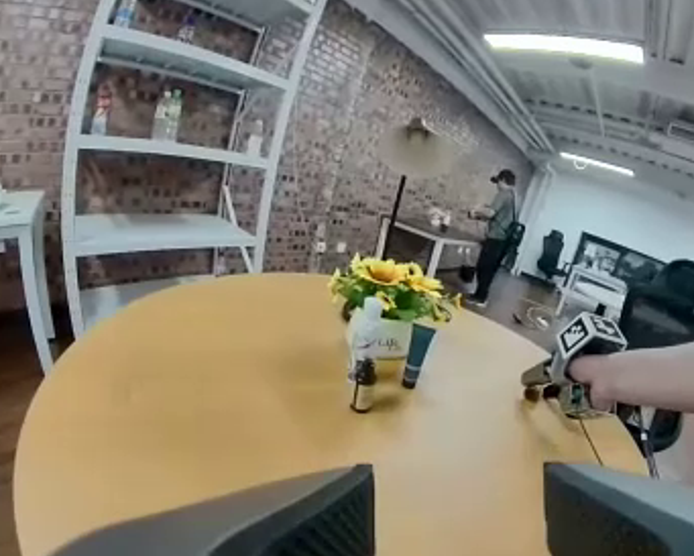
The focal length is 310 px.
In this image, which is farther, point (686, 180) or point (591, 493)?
point (686, 180)

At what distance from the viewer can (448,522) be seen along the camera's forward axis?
0.26m

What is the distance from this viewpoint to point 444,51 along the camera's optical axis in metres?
2.81

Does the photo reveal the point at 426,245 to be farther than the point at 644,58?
Yes

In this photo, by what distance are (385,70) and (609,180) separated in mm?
4002

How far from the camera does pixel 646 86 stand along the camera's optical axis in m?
1.60

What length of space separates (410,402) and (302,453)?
18.8 cm

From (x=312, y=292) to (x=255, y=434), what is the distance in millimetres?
490

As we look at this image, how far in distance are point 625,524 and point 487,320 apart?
88.3 cm

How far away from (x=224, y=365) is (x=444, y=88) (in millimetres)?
3663

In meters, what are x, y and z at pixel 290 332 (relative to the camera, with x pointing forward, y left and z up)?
(0.608, 0.111, -0.103)

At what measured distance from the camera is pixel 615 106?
2585 mm

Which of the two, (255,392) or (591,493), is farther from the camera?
(255,392)

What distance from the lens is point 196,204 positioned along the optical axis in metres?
2.15

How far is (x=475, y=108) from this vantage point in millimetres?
3548

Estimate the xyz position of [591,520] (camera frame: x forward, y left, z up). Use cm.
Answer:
(5.1, -6.2, -7.0)

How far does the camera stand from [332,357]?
0.55 m

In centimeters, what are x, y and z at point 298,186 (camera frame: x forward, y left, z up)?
(258.8, 41.2, 73.7)

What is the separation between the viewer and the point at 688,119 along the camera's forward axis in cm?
181.9

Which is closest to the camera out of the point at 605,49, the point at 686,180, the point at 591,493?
the point at 591,493

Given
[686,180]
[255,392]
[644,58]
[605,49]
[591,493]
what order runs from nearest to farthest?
[591,493], [255,392], [644,58], [605,49], [686,180]

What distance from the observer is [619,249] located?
11.823ft

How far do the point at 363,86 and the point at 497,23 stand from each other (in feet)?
4.96
